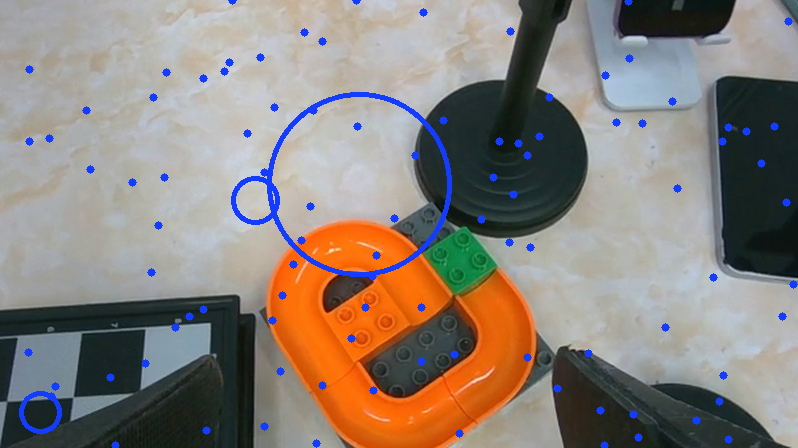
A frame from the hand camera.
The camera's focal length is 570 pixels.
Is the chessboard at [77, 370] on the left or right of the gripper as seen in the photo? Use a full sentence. Compared with the jaws, the chessboard at [77, 370] is off to the left.
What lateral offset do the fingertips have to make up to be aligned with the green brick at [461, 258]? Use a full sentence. The off-center distance of the green brick at [461, 258] from the gripper centerline is 1.5 in to the right.
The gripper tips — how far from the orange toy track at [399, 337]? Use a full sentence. Right now, the orange toy track at [399, 337] is 6.8 in from the gripper tips.
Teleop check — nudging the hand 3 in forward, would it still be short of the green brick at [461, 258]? Yes.
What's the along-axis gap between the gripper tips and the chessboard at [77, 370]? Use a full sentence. Moving straight along its axis, the tool tip reaches the level of the chessboard at [77, 370] after 3.1 in.
